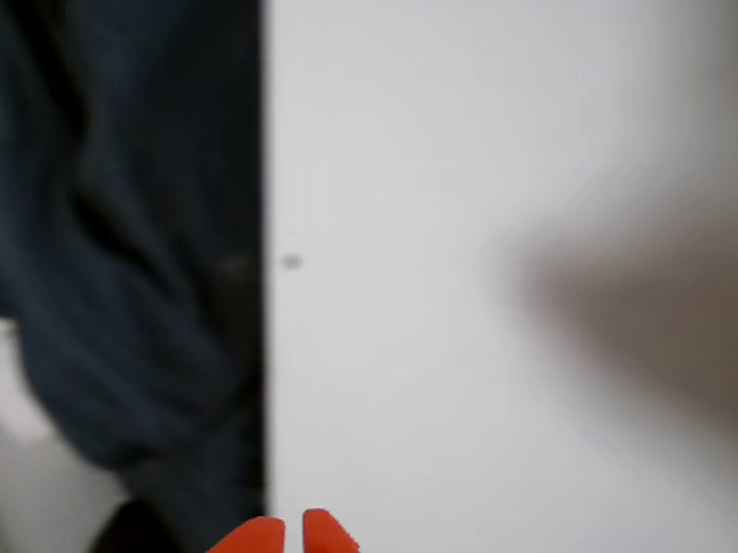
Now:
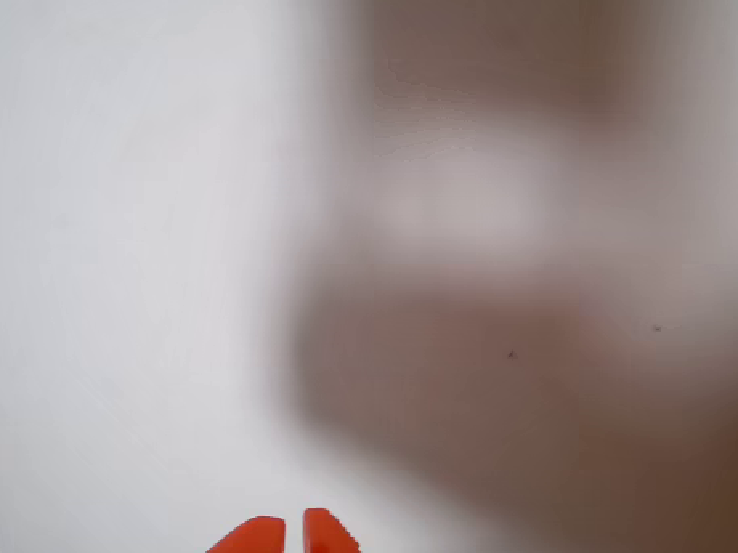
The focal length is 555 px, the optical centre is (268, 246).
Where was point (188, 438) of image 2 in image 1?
[530, 417]
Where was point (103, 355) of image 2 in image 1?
[453, 322]
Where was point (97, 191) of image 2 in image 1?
[499, 170]
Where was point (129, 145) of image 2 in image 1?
[553, 128]
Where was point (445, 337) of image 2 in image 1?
out of view
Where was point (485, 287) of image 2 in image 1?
out of view
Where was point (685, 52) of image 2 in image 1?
out of view
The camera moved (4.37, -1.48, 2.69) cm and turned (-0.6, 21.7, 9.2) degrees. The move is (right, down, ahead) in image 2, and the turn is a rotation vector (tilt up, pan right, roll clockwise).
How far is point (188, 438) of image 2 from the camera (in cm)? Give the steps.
Match in image 1: (530, 417)
Lens distortion: small
Without the rotation = (530, 417) rotated by (0.6, -21.7, -9.2) degrees = (323, 370)
Shift in x = 323 − 188 = 135 px
Pixels from centre = 323 − 268 = 55 px
Depth = (focal length × move right − pixels from centre × move ahead) / shift = (555 × 4.37 − 55 × 2.69) / 135 = (2425.35 − 147.95) / 135 = 2277.4 / 135 = 16.9 cm
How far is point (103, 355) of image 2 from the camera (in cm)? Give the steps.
Match in image 1: (453, 322)
Lens distortion: small
Without the rotation = (453, 322) rotated by (0.6, -21.7, -9.2) degrees = (246, 300)
Shift in x = 246 − 103 = 143 px
Pixels from centre = 246 − 268 = -22 px
Depth = (focal length × move right − pixels from centre × move ahead) / shift = (555 × 4.37 − (-22) × 2.69) / 143 = (2425.35 − (-59.18)) / 143 = 2484.53 / 143 = 17.4 cm
